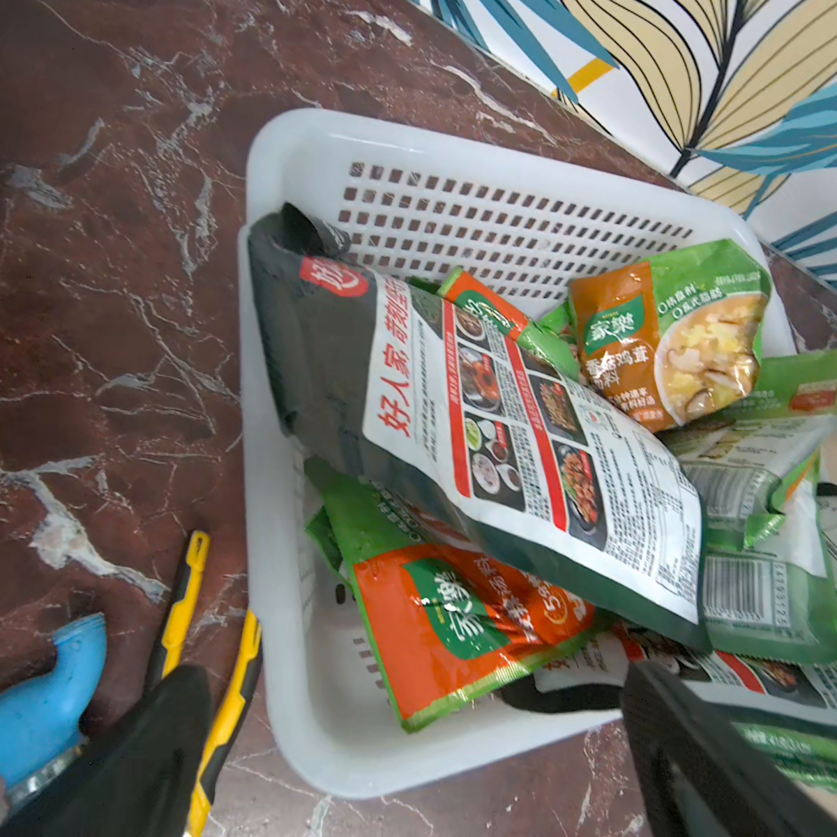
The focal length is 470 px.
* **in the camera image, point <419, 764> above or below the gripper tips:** Below
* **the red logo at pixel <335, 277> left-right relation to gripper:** Left
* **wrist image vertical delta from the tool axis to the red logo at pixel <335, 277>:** 0.051 metres up
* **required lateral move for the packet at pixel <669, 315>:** Right
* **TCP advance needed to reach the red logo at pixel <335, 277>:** 0.121 metres
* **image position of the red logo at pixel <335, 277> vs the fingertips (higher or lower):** Higher
